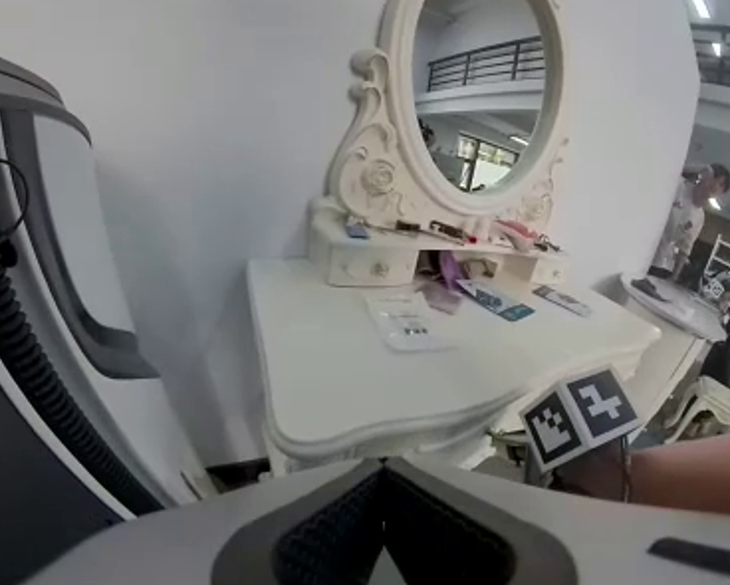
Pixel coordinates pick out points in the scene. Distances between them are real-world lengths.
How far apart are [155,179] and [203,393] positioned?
0.48 meters

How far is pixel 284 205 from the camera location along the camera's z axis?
0.57 m

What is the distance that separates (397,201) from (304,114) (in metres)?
0.25

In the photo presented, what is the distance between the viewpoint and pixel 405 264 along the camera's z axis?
55.0cm

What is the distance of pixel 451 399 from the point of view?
0.30 m

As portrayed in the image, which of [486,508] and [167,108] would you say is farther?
[167,108]

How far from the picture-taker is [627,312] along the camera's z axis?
697mm

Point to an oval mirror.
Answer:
(483, 92)

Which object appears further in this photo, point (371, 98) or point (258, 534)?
point (371, 98)

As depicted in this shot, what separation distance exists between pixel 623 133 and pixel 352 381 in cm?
128.5

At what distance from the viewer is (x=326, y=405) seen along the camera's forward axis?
0.882ft

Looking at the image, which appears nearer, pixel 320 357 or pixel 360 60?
pixel 320 357

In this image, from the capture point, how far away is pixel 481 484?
7.8 centimetres

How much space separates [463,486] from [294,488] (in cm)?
5.2

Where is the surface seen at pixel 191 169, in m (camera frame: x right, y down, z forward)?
(-0.302, -0.217, 0.471)

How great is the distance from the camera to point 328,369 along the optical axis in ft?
1.04

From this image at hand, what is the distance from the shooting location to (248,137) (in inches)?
19.32

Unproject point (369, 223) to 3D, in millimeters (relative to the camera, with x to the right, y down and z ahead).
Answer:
(9, -141, 601)
